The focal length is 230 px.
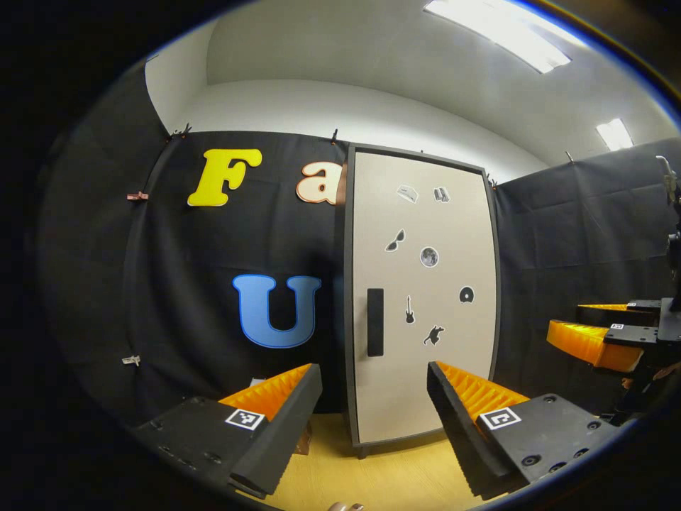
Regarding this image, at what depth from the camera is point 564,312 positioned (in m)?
0.70

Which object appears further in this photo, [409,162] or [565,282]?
[565,282]

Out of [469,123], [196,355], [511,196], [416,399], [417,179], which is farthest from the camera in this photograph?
[469,123]

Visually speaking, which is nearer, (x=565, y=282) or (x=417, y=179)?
(x=417, y=179)

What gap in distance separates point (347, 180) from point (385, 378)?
494 millimetres

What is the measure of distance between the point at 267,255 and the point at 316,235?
209 millimetres

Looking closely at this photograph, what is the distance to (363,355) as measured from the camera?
408 millimetres

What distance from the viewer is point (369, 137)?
1088 mm

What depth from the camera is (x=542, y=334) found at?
793 mm

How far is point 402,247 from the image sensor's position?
18.29 inches

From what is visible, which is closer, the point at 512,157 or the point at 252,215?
the point at 252,215

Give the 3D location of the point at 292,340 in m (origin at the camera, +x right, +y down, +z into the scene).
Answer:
(-0.186, 0.352, 0.775)

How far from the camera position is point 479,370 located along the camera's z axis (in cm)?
42.2

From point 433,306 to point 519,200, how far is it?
1.17 metres

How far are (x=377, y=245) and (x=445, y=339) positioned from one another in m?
0.29

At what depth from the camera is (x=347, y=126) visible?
3.532 feet

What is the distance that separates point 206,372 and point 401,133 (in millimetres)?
1661

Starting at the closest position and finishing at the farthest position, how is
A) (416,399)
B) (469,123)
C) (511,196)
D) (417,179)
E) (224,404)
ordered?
1. (224,404)
2. (416,399)
3. (417,179)
4. (511,196)
5. (469,123)

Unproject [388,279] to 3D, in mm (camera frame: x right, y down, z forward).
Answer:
(96, 56, 447)

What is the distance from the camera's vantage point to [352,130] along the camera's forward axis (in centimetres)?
107.6

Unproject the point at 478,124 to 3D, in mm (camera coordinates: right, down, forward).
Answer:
(1125, -1306, 1372)

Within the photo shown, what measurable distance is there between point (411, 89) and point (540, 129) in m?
1.19

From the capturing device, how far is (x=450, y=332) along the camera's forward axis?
438 millimetres
